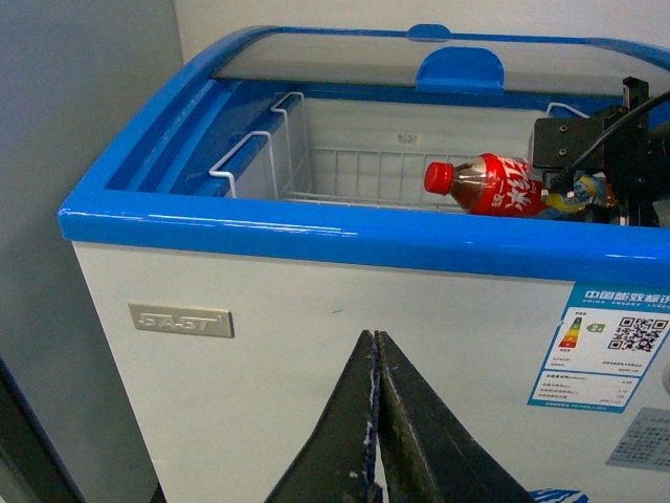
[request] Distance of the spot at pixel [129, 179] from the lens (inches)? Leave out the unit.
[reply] 11.0
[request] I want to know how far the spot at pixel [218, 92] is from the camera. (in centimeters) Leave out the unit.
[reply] 40.0
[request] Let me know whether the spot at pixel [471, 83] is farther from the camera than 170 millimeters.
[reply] Yes.
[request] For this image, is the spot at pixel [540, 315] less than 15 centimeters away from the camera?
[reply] No.
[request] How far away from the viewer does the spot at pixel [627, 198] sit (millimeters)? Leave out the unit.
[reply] 295
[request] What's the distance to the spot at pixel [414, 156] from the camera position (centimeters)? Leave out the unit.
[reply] 71.8
